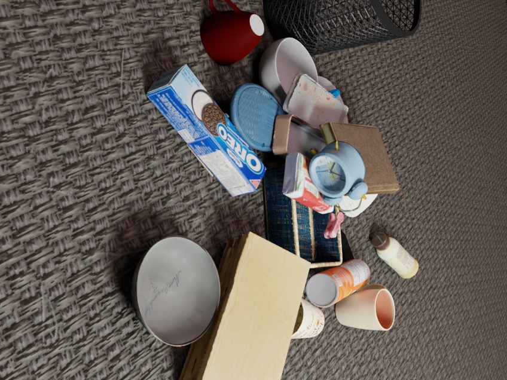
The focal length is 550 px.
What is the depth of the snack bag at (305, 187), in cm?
96.5
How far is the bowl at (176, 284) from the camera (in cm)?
77.0
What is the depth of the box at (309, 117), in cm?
103.9
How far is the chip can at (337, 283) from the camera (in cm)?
107.3
